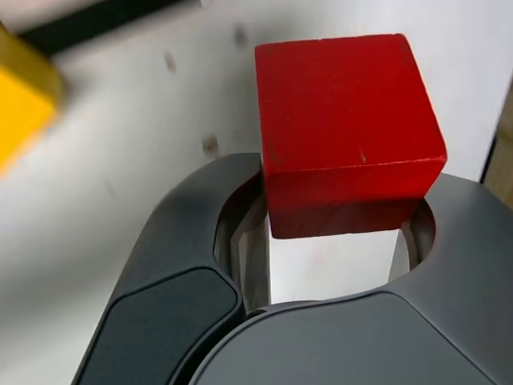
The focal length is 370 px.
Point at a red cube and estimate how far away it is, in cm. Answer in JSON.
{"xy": [349, 129], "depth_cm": 8.2}
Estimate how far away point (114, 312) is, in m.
0.069
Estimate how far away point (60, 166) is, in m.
0.197
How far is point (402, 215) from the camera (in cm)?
9.7
